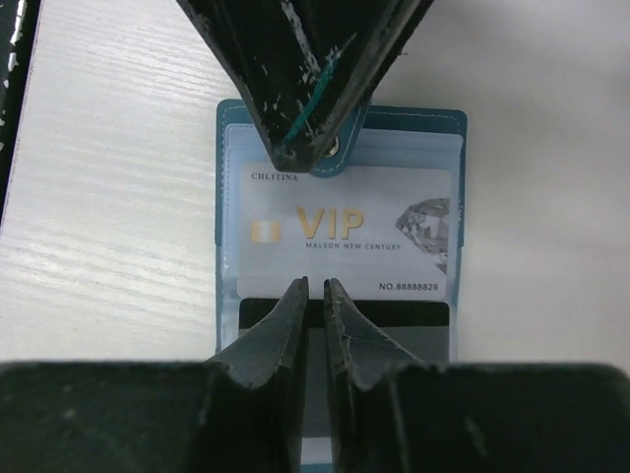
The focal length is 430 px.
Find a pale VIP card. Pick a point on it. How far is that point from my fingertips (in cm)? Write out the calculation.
Where the fingertips would meet: at (315, 286), depth ≈ 15.0 cm
Pale VIP card: at (357, 227), depth ≈ 17.1 cm
Ahead = object depth - fingertip depth = 17.1 - 15.0 = 2.1 cm
Right of the fingertips ≈ 1.7 cm
Down from the fingertips ≈ -2.1 cm
Straight-line distance = √(ahead² + right² + down²) = √(2.1² + 1.7² + (-2.1)²) = 3.4 cm
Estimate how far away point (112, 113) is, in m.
0.168
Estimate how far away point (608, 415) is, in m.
0.031
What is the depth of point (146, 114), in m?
0.169
